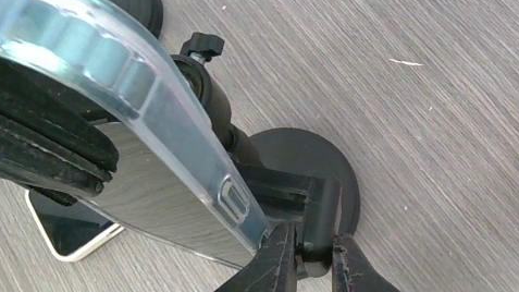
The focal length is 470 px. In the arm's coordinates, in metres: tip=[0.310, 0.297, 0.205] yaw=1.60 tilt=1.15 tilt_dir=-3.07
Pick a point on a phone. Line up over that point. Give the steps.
Phone: pixel (76, 230)
Going straight down, the gripper lands at: (315, 242)
Error right in the image ~ -0.206 m
Error up in the image ~ 0.039 m
Image right, in the arm's axes = (cos(yaw), sin(yaw)) = (cos(1.60), sin(1.60)) = (-0.029, 1.000)
Image up, in the arm's axes = (-sin(yaw), cos(yaw)) = (-1.000, -0.029)
Move = error right * image right + error up * image up = -0.206 * (-0.029, 1.000) + 0.039 * (-1.000, -0.029) = (-0.033, -0.207) m
New position = tip + move = (0.310, 0.297) + (-0.033, -0.207) = (0.277, 0.090) m
Distance to move = sqrt((-0.033)**2 + (-0.207)**2) = 0.210 m
Lined up already (within 0.02 m)? 0.210 >= 0.02, so no
